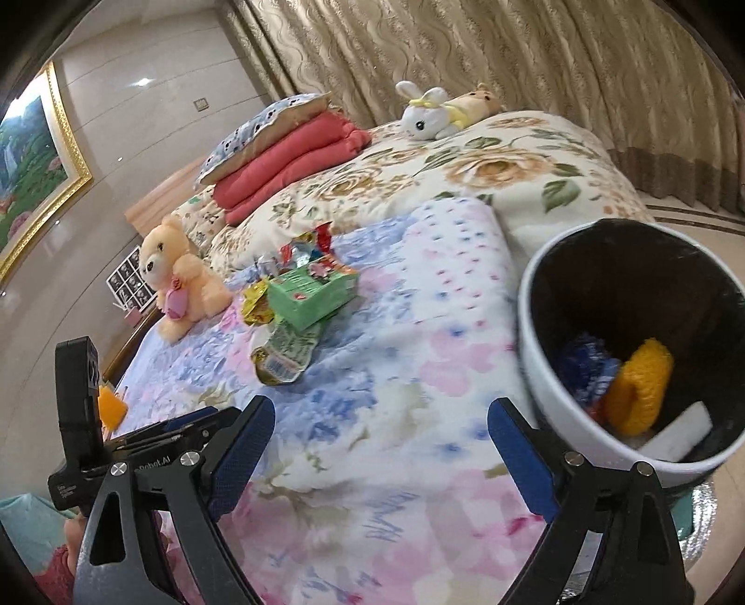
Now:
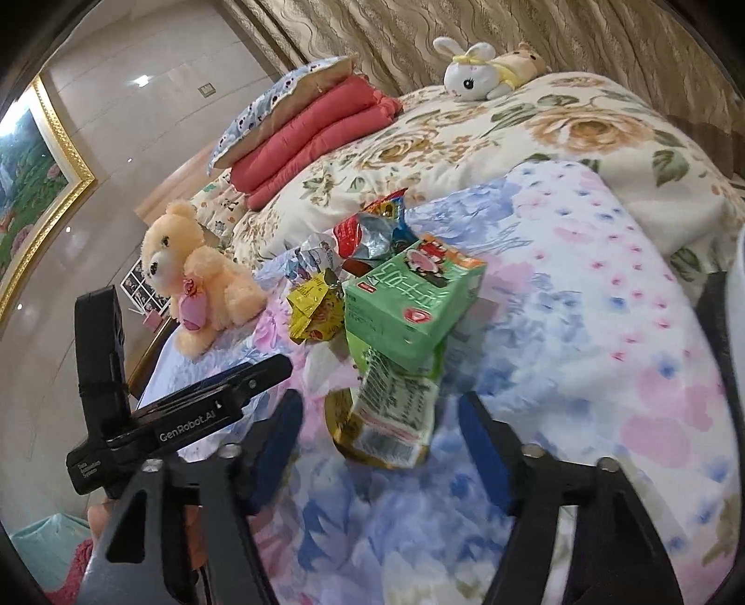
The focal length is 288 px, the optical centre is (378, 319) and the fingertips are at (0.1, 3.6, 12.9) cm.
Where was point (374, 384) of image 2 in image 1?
[279, 336]
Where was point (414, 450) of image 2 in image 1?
[296, 375]
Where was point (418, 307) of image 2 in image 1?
[303, 293]
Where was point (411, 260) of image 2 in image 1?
[311, 269]
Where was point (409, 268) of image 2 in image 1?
[307, 273]
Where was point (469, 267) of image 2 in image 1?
[346, 274]
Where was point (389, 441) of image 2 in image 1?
[283, 368]
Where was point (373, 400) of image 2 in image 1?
[277, 345]
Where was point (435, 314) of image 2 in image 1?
[310, 296]
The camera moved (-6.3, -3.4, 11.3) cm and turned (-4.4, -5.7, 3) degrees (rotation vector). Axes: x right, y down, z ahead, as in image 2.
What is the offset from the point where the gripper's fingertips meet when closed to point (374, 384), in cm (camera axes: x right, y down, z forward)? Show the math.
In image 1: (279, 336)
Lens distortion: small
Corrected for the turn = (279, 336) rotated by (4.4, 5.7, -3) degrees = (311, 318)
Parallax in y = 318 - 384 = -66 px
Pixels from centre = 318 - 319 = -1 px
Depth = (focal length * move down - pixels from centre * move ahead) / parallax = (288 * (-3.4) - (-1) * 11.3) / (-66) = (-979.2 - (-11.3)) / (-66) = -967.9 / (-66) = 14.7 cm
Right of the camera = (x - centre x) * depth / focal length = (374 - 378) * 14.7 / 288 = -0.2 cm
Down from the camera = (y - centre y) * depth / focal length = (384 - 319) * 14.7 / 288 = 3.3 cm
Offset = (right, down, depth) - fingertips = (-0.2, 3.3, 14.7) - (0.1, 3.6, 12.9) = (-0.3, -0.3, 1.8) cm
Between the fingers? no
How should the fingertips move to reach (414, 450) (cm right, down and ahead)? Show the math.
In image 1: (296, 375)
Lens distortion: too large to triangulate
Estimated depth ~ 13.3 cm
Right of the camera ~ 1.8 cm
Down from the camera ~ 6.6 cm
Offset = (right, down, depth) - fingertips = (1.8, 6.6, 13.3) - (0.1, 3.6, 12.9) = (1.7, 3.0, 0.4) cm
Between the fingers? no
